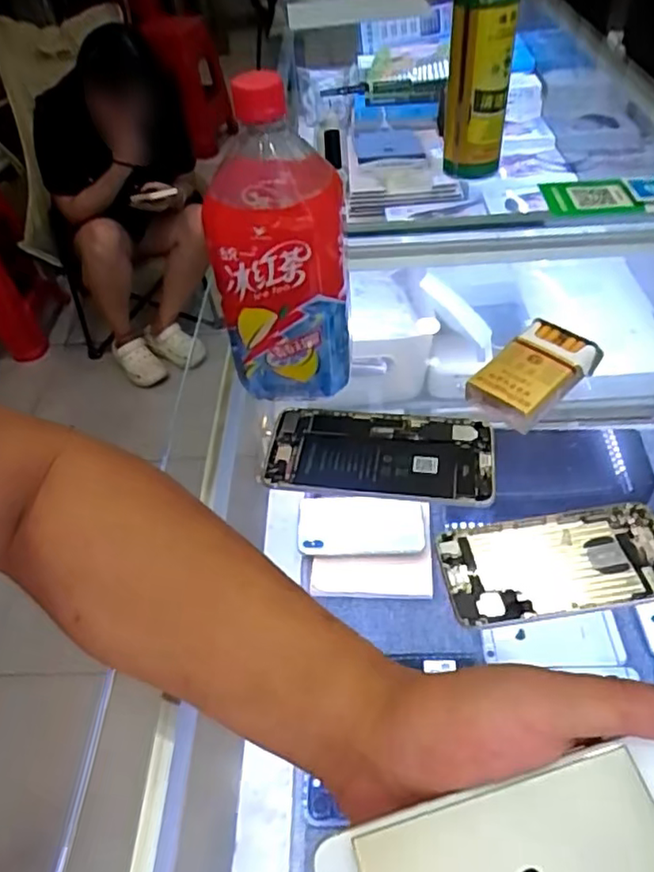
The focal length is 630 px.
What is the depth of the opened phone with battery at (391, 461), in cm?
44.6
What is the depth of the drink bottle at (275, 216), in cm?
43.7
